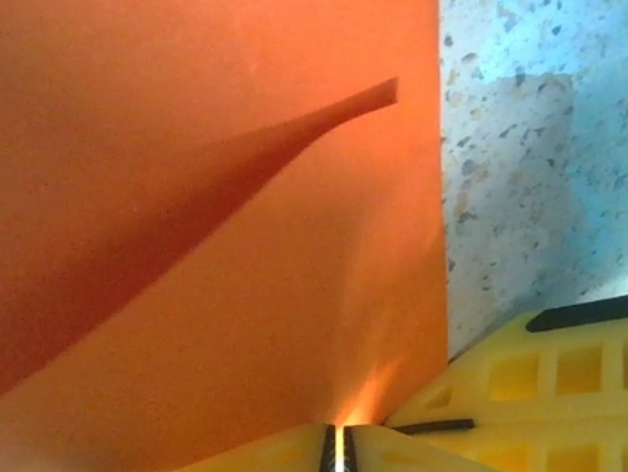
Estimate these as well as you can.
Who's closer to the camera, the spot at <450, 134> or the spot at <151, 181>? Reply in plain English.
=> That's the spot at <151, 181>.
Along the viewing direction, how far away is the spot at <246, 248>? Reply in plain English.
=> Its depth is about 72 millimetres.
depth of the spot at <100, 326>
Reply in plain English.
=> Maybe 66 millimetres.
Which object lies further away from the lens, the spot at <139, 302> or the spot at <453, 333>? Reply in plain English.
=> Probably the spot at <453, 333>.
Along the viewing direction, how far away is the spot at <208, 153>? Reply in plain English.
=> Approximately 64 millimetres.
Now find how far the spot at <450, 134> is from the spot at <139, 302>. Reply in plain English.
=> My estimate is 50 millimetres.
